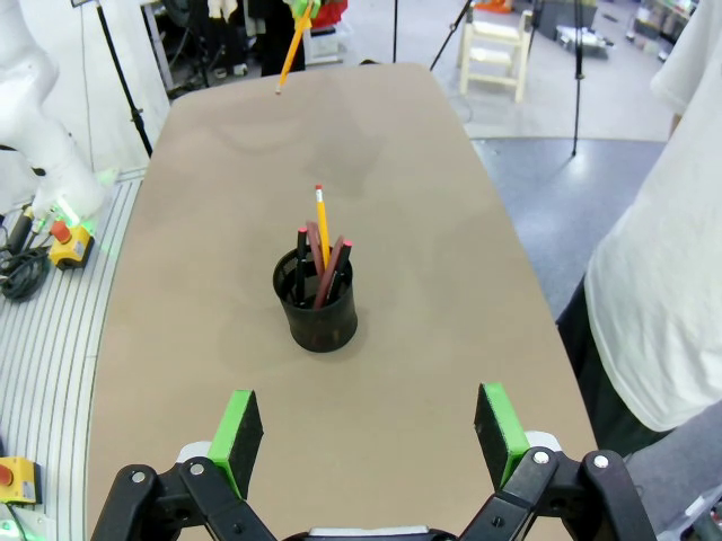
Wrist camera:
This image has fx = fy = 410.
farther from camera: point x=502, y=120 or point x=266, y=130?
Point x=502, y=120
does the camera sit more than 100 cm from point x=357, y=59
Yes
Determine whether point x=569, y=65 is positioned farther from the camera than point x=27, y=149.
Yes
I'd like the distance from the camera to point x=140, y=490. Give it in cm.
8.4 cm
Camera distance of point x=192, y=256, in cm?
56.0 cm
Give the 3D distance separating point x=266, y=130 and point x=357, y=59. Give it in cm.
244.2 cm
